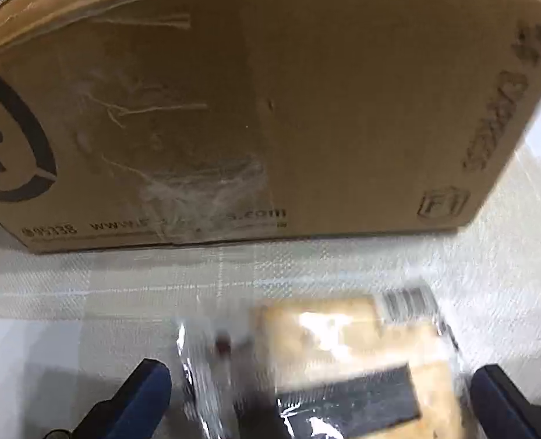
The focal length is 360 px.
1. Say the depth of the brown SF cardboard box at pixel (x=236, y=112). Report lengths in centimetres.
10 cm
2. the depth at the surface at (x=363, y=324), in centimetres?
10 cm
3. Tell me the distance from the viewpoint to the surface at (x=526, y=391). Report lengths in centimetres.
11 cm
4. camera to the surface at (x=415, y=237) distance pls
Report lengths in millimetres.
155 mm
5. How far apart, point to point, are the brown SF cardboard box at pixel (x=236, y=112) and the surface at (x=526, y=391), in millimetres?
157 mm
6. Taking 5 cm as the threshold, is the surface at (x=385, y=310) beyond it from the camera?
yes
